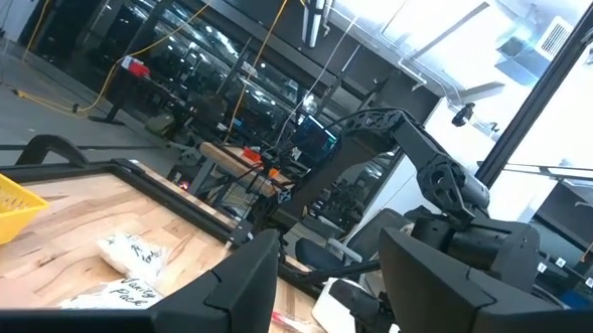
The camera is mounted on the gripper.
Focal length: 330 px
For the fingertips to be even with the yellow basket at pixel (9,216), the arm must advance 7.7 inches.
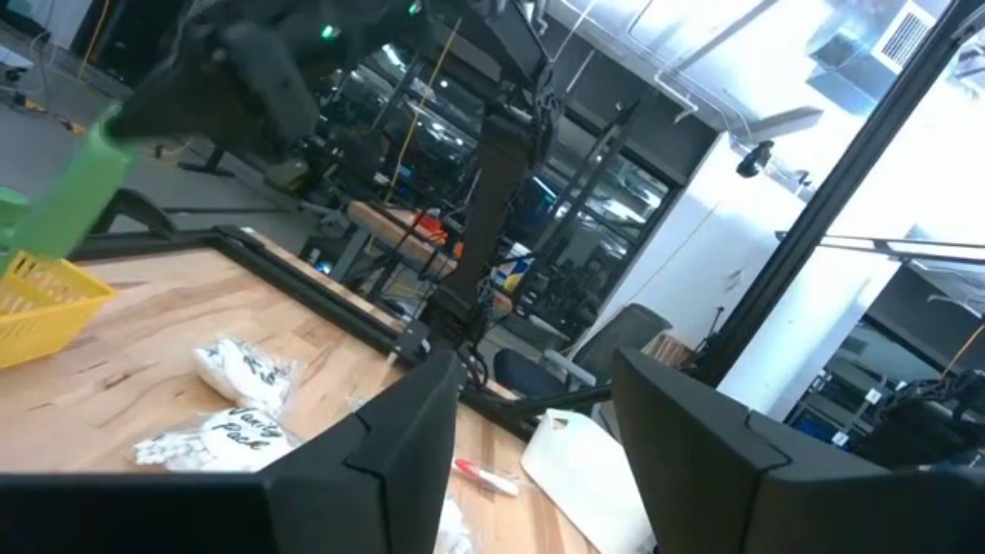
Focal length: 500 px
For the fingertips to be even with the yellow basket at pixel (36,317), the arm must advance 7.3 inches.
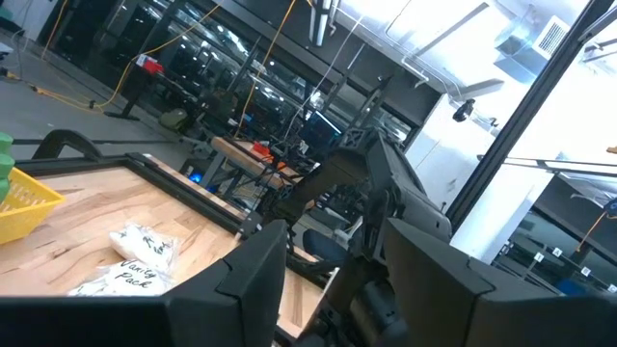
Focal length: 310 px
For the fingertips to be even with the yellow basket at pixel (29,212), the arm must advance 7.9 inches.
